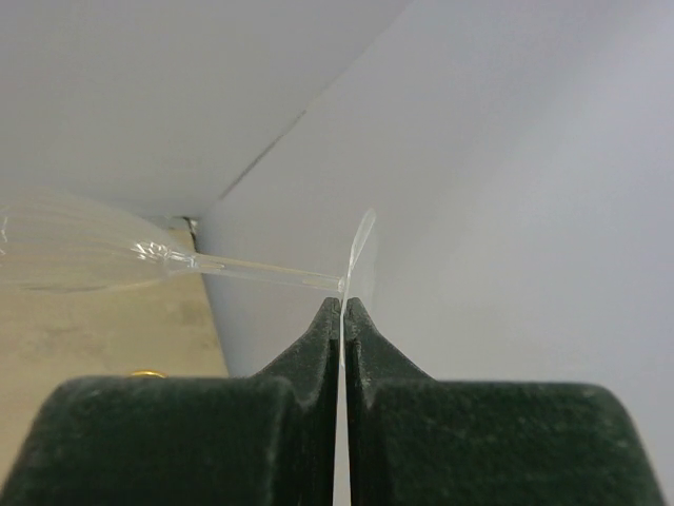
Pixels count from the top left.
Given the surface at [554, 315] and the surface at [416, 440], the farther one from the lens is the surface at [554, 315].
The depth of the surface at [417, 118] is 484 millimeters.
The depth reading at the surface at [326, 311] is 128 millimeters.
